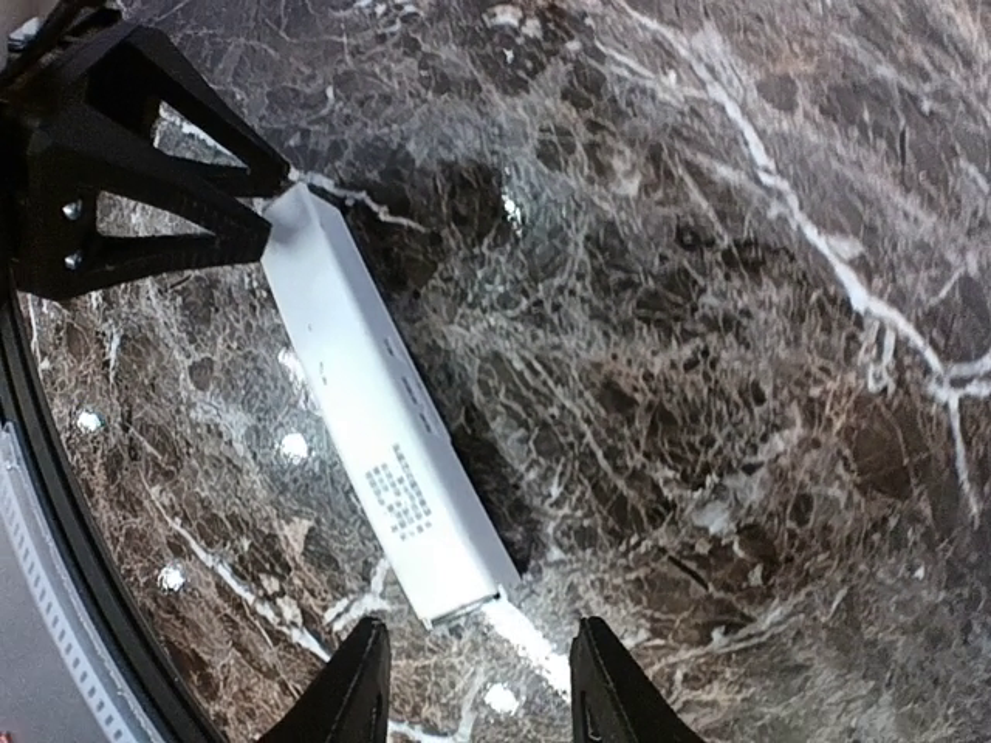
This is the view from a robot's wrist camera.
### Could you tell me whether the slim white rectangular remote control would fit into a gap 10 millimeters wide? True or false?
False

